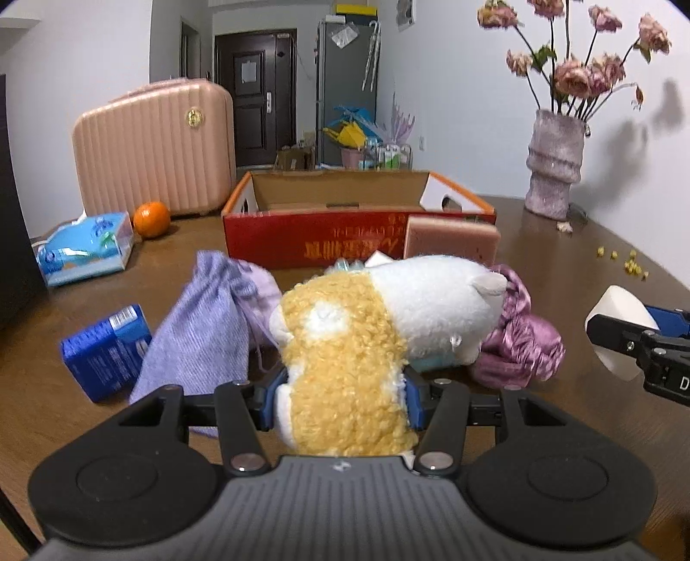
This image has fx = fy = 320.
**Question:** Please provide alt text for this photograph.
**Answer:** A black gripper is positioned around a yellow and white plush toy on a brown table cluttered with assorted household items.

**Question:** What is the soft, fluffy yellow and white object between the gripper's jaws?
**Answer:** A plush toy

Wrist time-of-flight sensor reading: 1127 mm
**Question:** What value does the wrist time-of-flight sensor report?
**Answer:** The wrist time-of-flight sensor reports 1127 mm.

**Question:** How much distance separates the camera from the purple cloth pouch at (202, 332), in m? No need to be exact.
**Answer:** 0.20 m.

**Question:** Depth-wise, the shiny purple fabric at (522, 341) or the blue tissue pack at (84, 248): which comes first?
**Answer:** The shiny purple fabric.

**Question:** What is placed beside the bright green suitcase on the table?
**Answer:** The suitcase is not green; it is pale pink, and an orange fruit-like object rests beside it.

